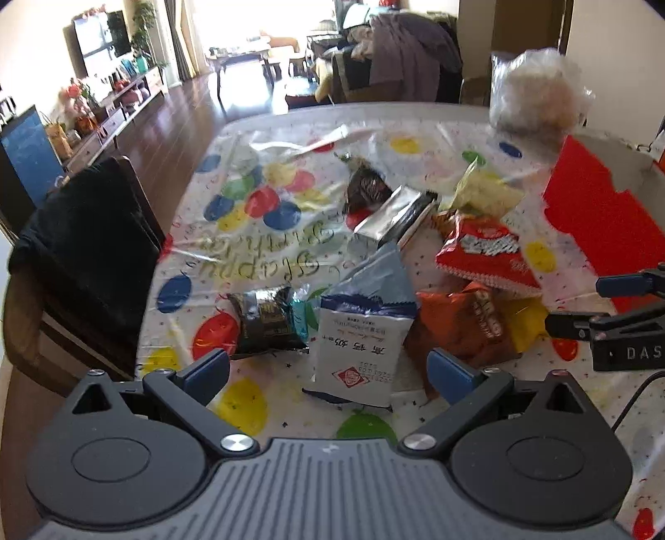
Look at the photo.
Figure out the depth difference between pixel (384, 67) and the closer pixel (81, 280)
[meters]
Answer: 1.142
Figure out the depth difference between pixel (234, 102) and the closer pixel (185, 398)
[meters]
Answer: 2.695
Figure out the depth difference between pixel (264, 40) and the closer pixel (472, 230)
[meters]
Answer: 2.622
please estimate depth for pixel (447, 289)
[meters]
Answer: 0.270
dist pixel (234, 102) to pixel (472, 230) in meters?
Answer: 3.268
